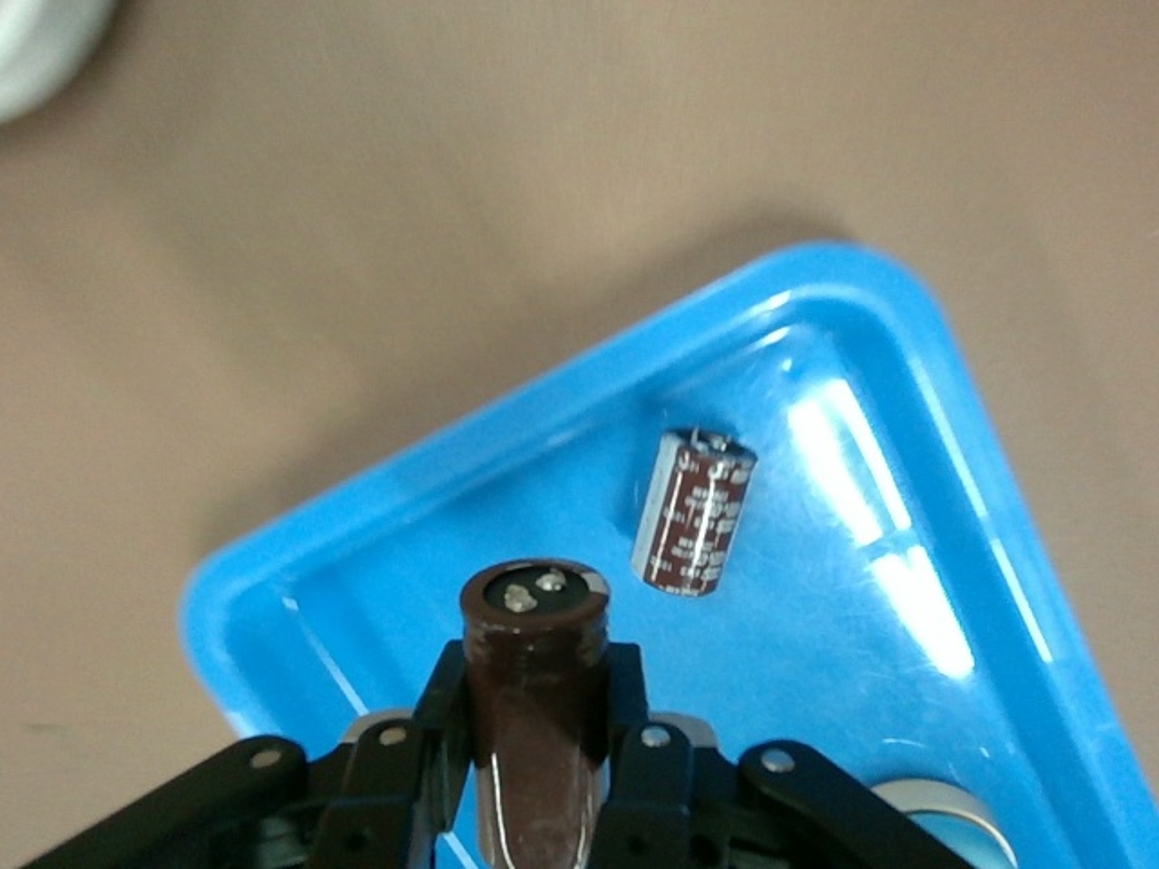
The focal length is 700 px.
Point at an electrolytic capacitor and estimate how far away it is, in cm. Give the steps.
Position in the image: (701, 471)
Endpoints: (666, 591), (714, 433)
Span in the image = √((714 − 666)² + (591 − 433)²) = 165 px
Actual span ≈ 5.1 cm
Depth = focal length × actual span ÷ span in the image = 700 × 5.1 ÷ 165 = 21.6 cm
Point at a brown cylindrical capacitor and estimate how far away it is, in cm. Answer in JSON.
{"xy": [536, 614], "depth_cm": 13.3}
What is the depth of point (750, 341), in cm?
21.7
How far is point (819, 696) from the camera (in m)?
0.25
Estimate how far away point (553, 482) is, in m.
0.24
